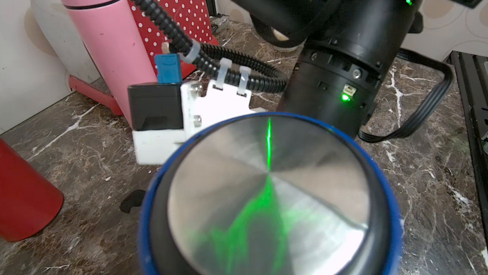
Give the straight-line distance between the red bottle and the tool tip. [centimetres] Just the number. 30.8
